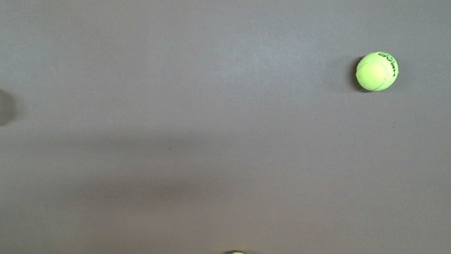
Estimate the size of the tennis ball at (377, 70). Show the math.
Physical size ≈ 6.5 cm
Endpoints: (377, 52), (377, 90)
Apparent size = 90 - 52 = 38 px
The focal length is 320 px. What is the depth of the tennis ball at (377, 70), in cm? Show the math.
Depth = focal length × physical size / apparent size = 320 × 6.5 / 38 = 54.7 cm
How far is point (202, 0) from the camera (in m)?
0.579
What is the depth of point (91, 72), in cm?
60.8
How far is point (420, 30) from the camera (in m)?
0.580
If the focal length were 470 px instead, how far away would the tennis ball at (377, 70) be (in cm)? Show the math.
Depth = focal length × physical size / apparent size = 470 × 6.5 / 38 = 80.4 cm
